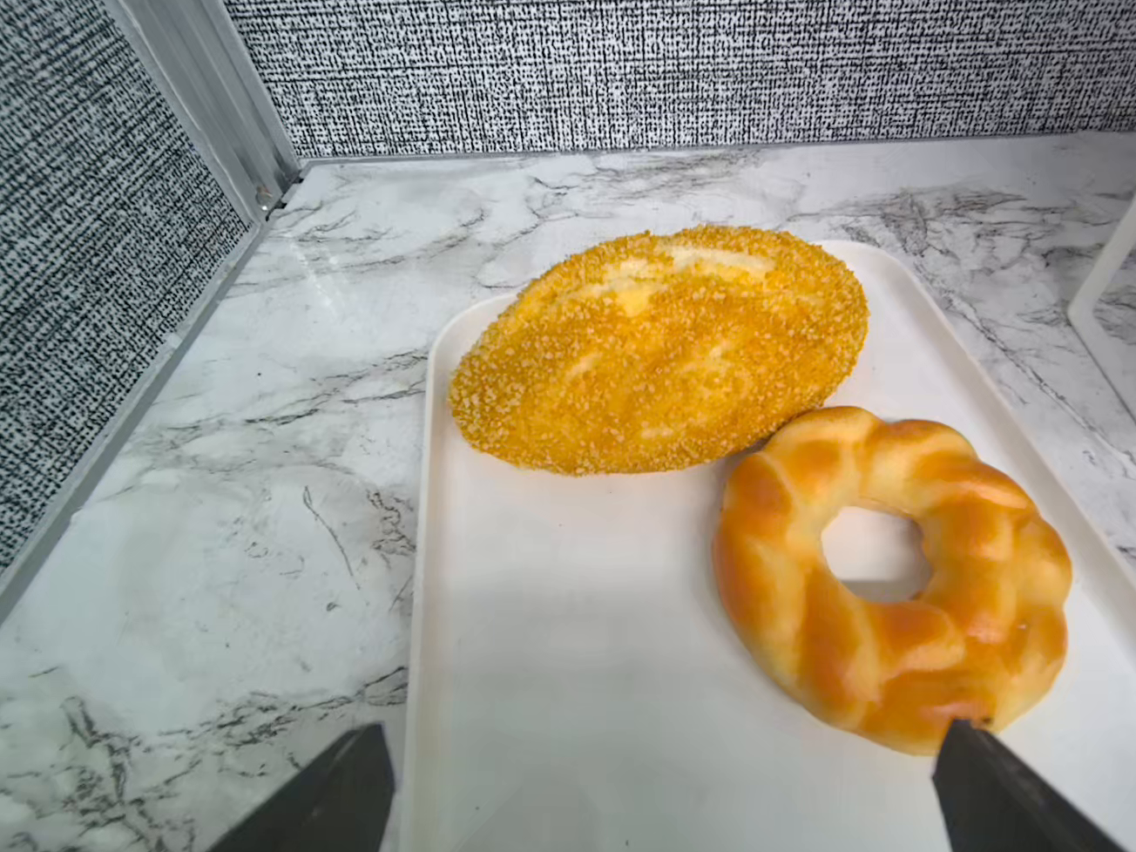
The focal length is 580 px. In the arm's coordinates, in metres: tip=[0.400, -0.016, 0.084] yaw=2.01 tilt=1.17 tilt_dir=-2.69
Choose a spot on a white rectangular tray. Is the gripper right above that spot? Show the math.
White rectangular tray: pixel (625, 791)
Spot straight below the gripper: (660, 827)
Gap right in the image ≈ -0.008 m
Gap up in the image ≈ 0.008 m
Image right, in the arm's axes = (cos(yaw), sin(yaw)) = (cos(2.01), sin(2.01)) = (-0.425, 0.905)
Image up, in the arm's axes = (-sin(yaw), cos(yaw)) = (-0.905, -0.425)
Move = gap right * image right + gap up * image up = -0.008 * (-0.425, 0.905) + 0.008 * (-0.905, -0.425) = (-0.004, -0.011) m
Goal = tip + move = (0.400, -0.016) + (-0.004, -0.011) = (0.396, -0.027) m
Length of the move = sqrt((-0.004)^2 + (-0.011)^2) = 0.012 m
Lined up (within 0.02 m)? 0.012 < 0.02, so yes
